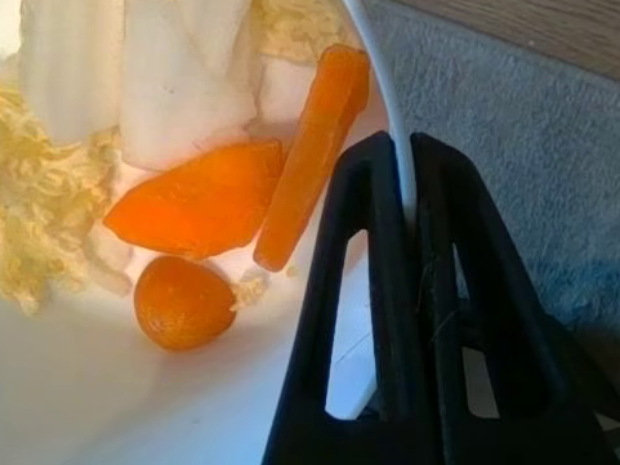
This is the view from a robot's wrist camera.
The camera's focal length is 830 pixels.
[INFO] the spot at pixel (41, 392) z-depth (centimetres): 16.0
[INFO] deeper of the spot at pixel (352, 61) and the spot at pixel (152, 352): spot at pixel (152, 352)
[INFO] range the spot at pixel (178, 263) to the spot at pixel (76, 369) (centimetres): 2.8
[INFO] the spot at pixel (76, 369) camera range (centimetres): 16.4
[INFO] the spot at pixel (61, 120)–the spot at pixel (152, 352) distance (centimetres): 4.9
